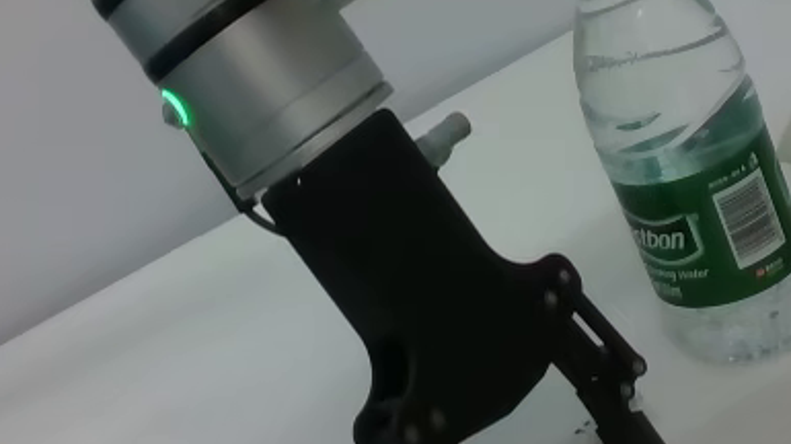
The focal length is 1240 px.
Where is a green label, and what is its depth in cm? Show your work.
Position in the image: (701, 239)
Opposite edges: (642, 255), (790, 200)
Size in pixels = √((790 - 642)² + (255 - 200)²) = 158 px
Actual size ≈ 5.6 cm
Depth = focal length × actual size / size in pixels = 1240 × 5.6 / 158 = 43.9 cm
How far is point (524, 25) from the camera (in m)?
0.91
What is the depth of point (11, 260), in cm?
82.7
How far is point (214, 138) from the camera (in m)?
0.34
